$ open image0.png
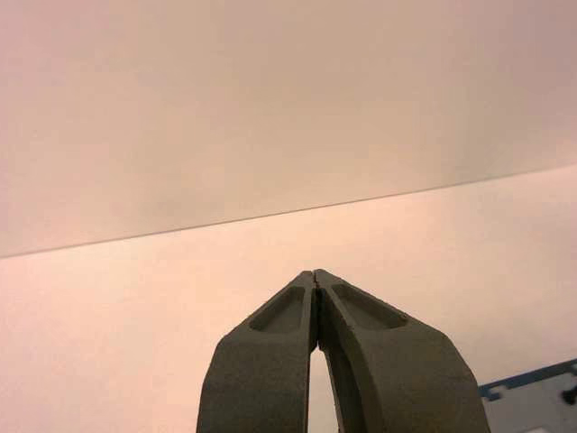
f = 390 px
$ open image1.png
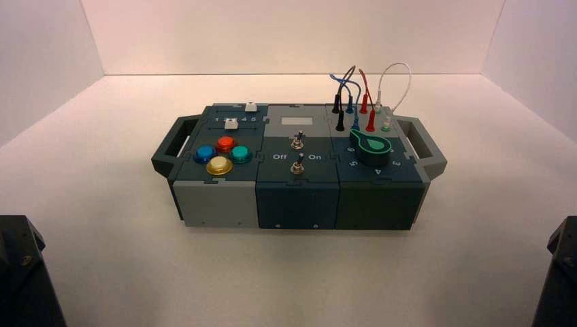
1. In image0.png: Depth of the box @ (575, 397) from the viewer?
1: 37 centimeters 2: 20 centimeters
1
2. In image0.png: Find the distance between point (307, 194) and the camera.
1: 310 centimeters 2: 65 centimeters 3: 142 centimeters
2
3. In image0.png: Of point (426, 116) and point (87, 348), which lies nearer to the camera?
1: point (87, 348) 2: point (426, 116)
1
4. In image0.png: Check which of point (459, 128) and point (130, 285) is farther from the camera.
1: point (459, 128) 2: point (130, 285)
1
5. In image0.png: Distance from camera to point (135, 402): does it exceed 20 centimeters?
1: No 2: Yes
2
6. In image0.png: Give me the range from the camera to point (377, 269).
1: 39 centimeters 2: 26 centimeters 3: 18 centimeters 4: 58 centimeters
4
